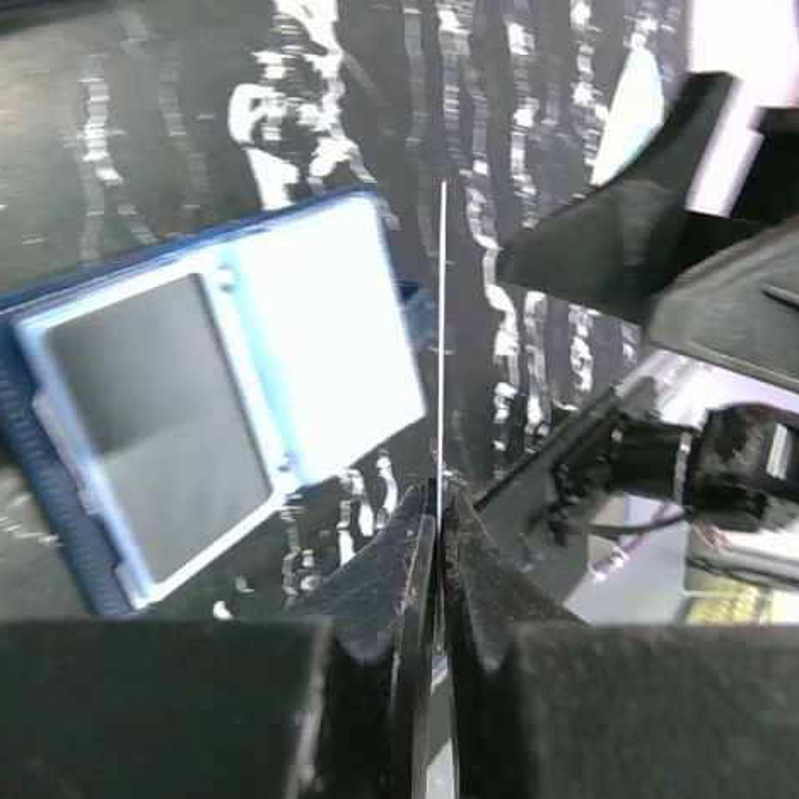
> Can you estimate how wide the card holder at x=188, y=383 actually is? Tell me briefly.
Just about 9.8 centimeters.
